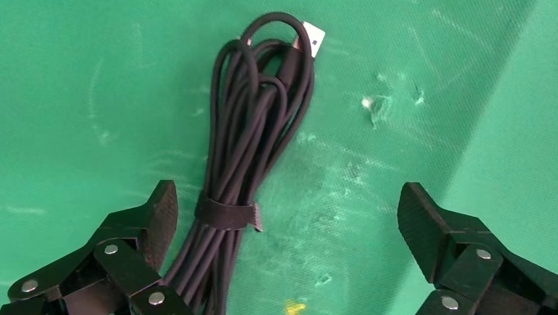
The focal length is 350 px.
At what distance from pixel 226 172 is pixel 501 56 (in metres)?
0.12

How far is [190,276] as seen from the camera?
0.484 feet

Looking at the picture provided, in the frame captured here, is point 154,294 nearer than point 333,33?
Yes

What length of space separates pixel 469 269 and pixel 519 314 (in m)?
0.02

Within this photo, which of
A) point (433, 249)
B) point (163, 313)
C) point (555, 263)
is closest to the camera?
point (163, 313)

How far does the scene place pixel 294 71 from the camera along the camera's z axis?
14.4cm

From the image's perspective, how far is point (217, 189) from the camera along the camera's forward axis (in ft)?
0.47

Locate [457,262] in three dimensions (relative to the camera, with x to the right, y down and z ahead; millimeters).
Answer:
(50, 30, 101)

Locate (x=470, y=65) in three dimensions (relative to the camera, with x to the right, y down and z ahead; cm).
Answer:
(8.1, -3.9, 15.6)

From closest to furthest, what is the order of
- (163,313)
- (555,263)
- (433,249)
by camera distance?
(163,313) < (433,249) < (555,263)

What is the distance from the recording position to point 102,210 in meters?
0.15

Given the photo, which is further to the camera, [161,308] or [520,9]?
[520,9]

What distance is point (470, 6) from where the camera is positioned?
151mm

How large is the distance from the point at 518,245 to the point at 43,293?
200mm

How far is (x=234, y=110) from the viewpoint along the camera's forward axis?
5.54 inches

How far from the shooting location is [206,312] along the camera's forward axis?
15.7 cm

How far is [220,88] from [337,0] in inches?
2.34

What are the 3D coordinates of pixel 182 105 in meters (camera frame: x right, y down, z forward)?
(-0.042, -0.022, 0.149)

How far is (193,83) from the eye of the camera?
0.483 ft

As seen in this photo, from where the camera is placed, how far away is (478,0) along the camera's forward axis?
0.492 feet

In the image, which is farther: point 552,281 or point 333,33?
point 333,33

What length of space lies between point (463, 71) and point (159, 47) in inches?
5.06

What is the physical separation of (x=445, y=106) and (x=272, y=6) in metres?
0.09
